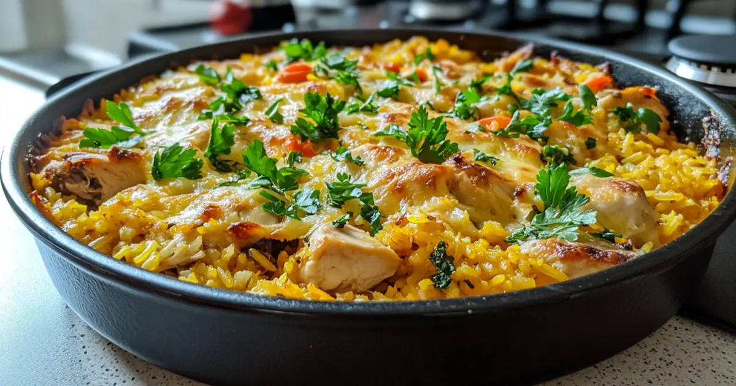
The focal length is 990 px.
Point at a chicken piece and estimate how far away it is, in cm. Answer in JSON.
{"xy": [580, 254], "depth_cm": 35.4}
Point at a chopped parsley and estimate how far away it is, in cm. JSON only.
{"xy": [555, 208], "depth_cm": 38.5}
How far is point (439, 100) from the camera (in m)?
0.508
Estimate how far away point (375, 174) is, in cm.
41.0
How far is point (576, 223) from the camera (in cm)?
37.3
